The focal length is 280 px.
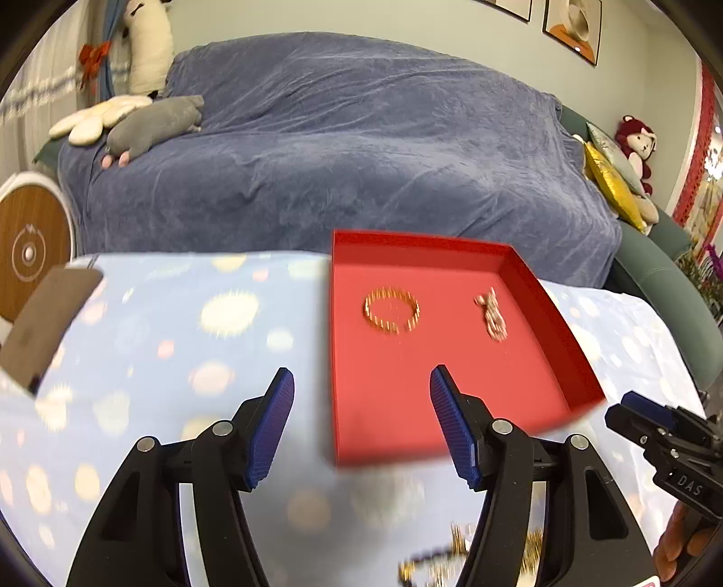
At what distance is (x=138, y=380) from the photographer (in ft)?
0.617

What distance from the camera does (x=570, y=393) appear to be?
22.2 centimetres

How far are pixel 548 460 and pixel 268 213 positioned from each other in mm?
772

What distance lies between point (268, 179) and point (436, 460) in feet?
2.354

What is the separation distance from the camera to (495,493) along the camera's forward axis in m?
0.049

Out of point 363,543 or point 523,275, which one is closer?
point 363,543

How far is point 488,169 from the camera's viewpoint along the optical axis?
81.3 centimetres

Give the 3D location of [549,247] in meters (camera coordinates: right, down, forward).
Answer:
(0.640, -0.192, 0.794)

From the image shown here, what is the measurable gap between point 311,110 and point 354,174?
468 mm

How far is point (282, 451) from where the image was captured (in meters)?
0.179

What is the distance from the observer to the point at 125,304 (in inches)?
9.56

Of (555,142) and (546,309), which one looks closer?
(546,309)

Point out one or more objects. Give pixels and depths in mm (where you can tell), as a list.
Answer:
- brown card (49, 316)
- pearl bracelet (492, 313)
- round wooden disc (27, 253)
- blue-covered sofa (361, 149): 731 mm
- gold bangle (391, 309)
- red tray (541, 318): 282 mm

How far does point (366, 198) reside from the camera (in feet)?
2.309

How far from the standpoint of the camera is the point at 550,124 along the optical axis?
3.283 ft

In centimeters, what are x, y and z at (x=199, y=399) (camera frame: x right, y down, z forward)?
(-13.5, 7.9, 19.3)

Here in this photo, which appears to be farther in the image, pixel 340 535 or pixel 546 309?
pixel 546 309

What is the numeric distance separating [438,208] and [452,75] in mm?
812
